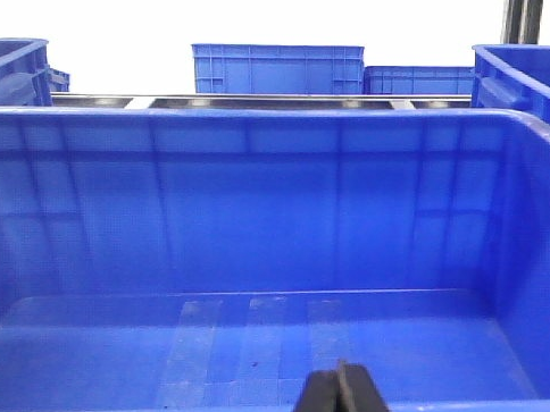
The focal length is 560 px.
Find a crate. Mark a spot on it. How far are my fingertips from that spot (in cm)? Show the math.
Where the fingertips would meet: at (341, 410), depth ≈ 11.7 cm
Crate: at (225, 68), depth ≈ 141.3 cm
Ahead = object depth − fingertip depth = 141.3 − 11.7 = 129.6 cm
Right of the fingertips ≈ -25.8 cm
Down from the fingertips ≈ -50.6 cm
Distance = √(ahead² + right² + down²) = √(129.6² + (-25.8)² + (-50.6)²) = 141.5 cm
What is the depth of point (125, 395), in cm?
38.4
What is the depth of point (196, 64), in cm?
139.7
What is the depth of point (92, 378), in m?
0.398
